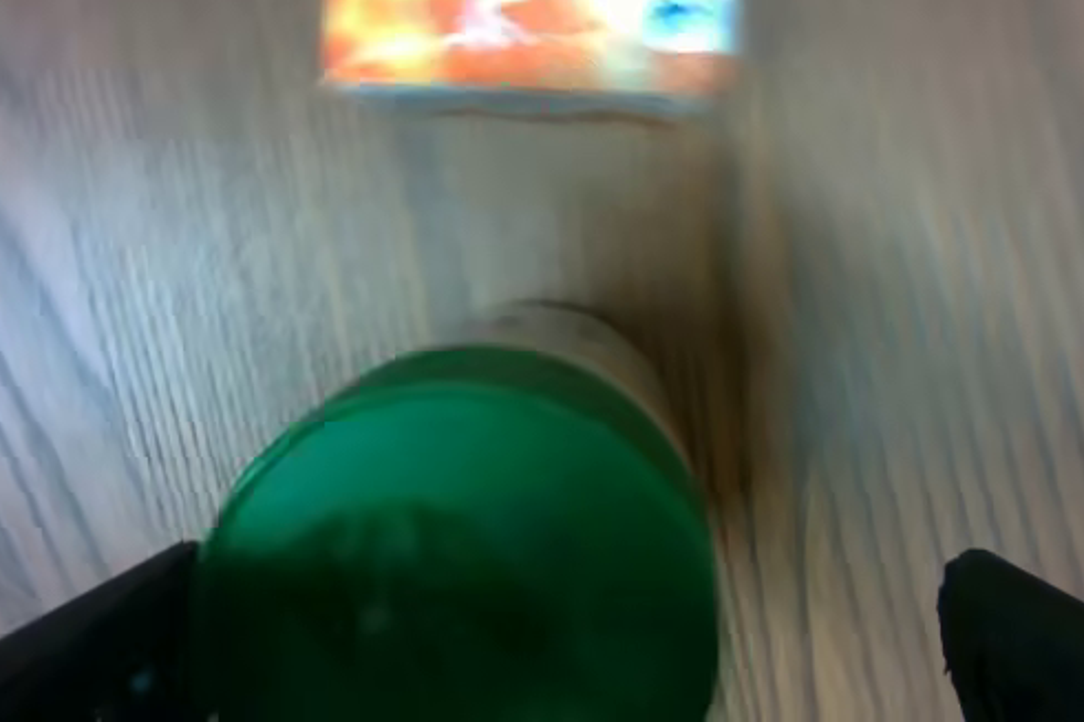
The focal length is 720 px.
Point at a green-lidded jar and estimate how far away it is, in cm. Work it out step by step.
Location: (458, 570)
Edge pixels: (221, 513), (703, 513)
Size in the image = 703 - 221 = 482 px
Real size ~ 5.3 cm
Distance = focal length * real size / size in the image = 720 * 5.3 / 482 = 7.9 cm
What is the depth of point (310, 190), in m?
0.166
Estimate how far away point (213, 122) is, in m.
0.165
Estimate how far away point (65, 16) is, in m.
0.164
